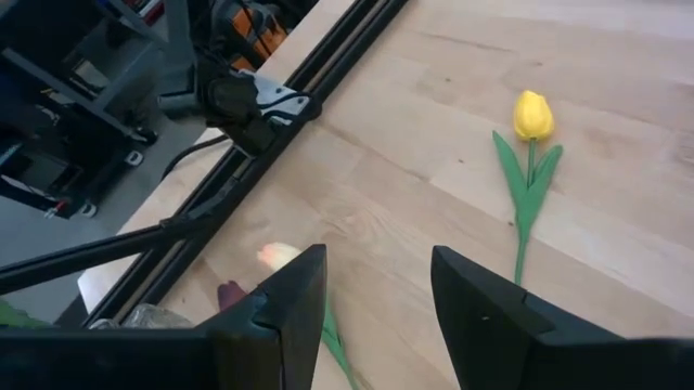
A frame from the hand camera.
Depth aside, aligning with the yellow tulip at (534,119) needs a move of 160 mm to the right and 9 mm up.
Measured along the approach axis, the fingertips are short of the yellow tulip at (534,119) by 231 mm.
Lining my fingers up with the green stem at (534,141) takes a sideways move of 167 mm to the right.
